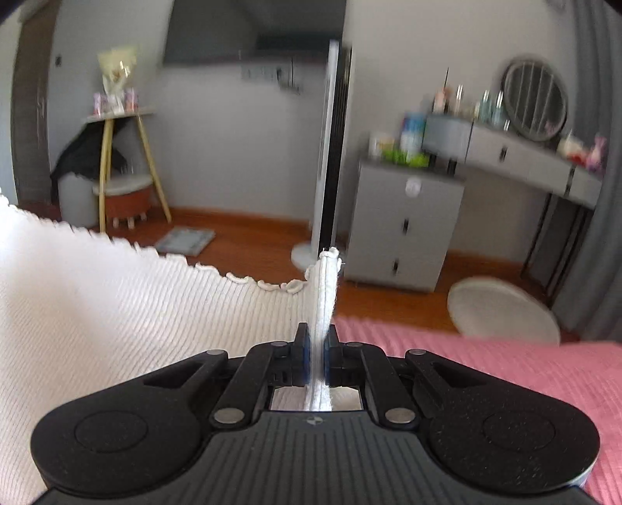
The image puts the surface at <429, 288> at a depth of 116.9 cm.
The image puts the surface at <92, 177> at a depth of 131.5 cm.
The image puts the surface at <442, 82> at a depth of 107.6 cm.
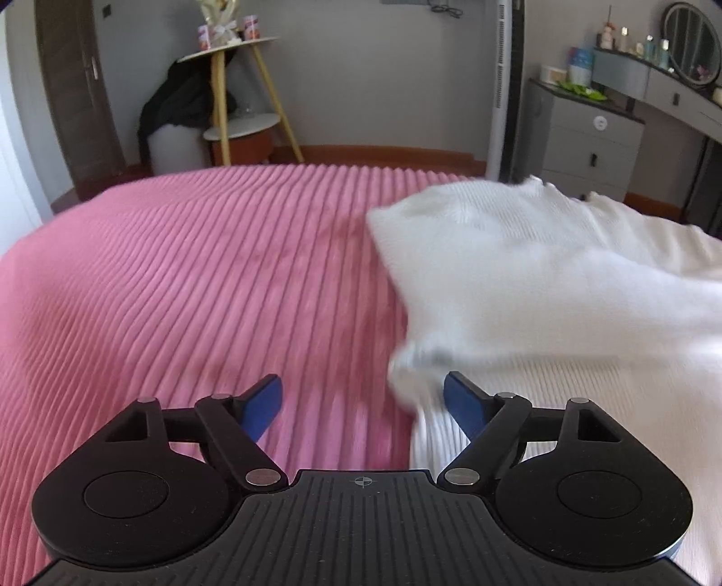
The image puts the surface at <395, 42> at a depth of 122.1 cm.
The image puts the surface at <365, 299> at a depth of 22.7 cm.
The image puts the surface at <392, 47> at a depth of 124.2 cm.
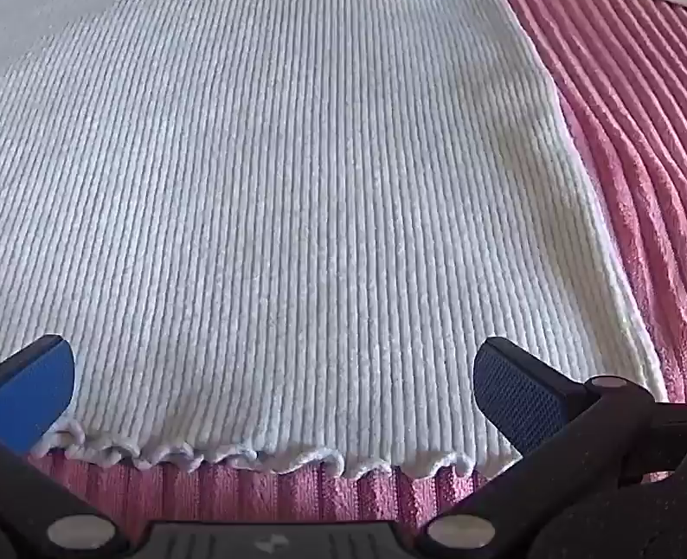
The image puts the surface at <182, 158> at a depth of 25.6 cm.
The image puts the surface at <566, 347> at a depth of 21.9 cm.
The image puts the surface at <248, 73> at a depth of 28.4 cm.
